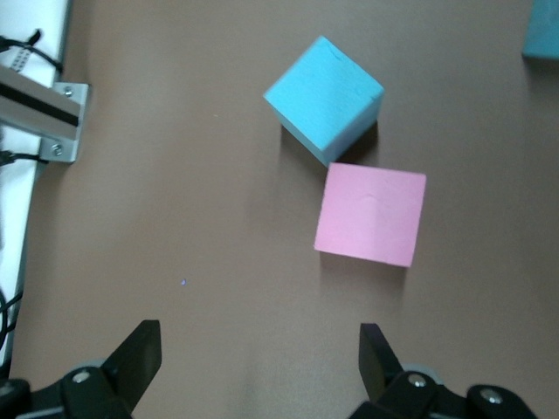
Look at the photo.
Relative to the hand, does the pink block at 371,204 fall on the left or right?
right
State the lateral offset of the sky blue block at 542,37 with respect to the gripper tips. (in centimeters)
right by 20.0
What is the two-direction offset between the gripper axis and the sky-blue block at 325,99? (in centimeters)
right by 4.0, then up by 13.3
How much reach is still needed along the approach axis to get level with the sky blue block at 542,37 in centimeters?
9.7
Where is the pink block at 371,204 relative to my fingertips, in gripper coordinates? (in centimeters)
right by 6.9, then up by 6.3, then forward by 6.3
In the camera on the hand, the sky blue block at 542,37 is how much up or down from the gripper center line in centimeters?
up by 18.3
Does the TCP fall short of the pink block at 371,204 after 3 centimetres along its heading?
Yes.
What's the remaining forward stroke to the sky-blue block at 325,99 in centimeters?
7.8
